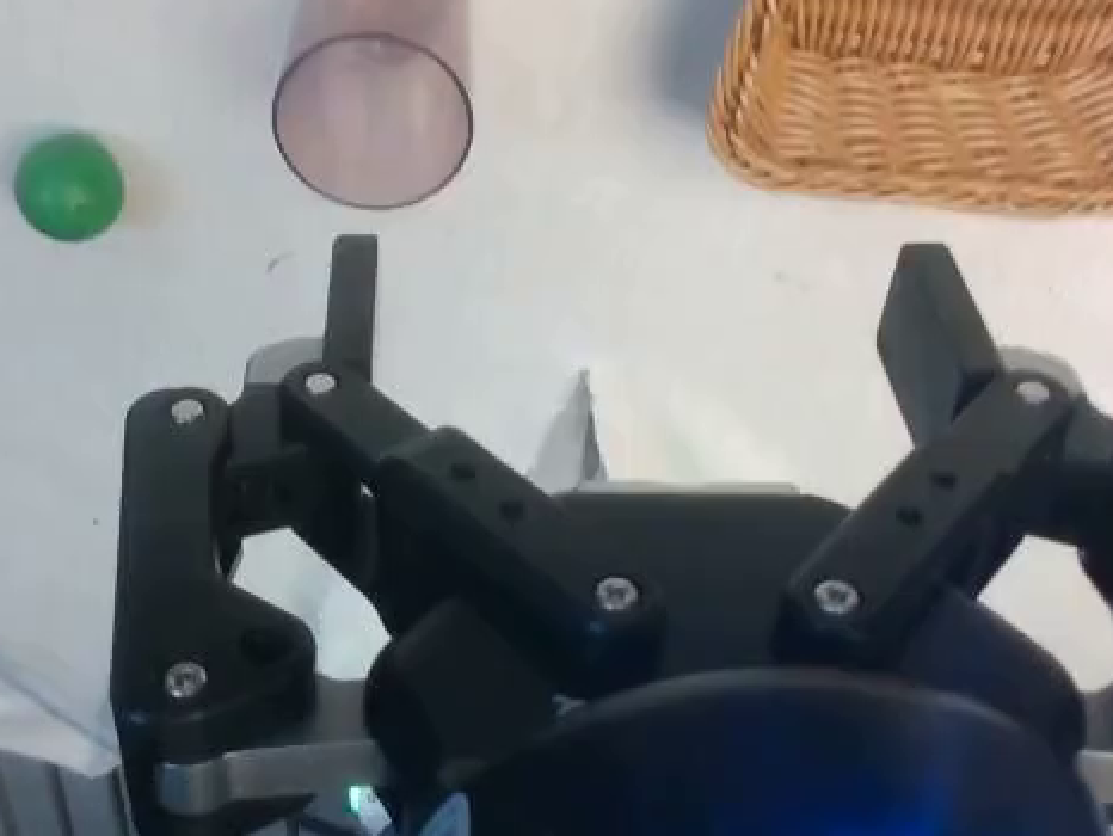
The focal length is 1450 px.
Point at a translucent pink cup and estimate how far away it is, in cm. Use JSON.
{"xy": [371, 65], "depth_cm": 47.9}
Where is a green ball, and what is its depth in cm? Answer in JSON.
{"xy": [70, 185], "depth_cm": 59.7}
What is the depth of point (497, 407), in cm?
72.3
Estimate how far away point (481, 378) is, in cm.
71.0
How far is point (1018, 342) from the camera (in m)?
0.674
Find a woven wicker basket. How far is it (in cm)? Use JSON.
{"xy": [963, 34], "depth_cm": 55.4}
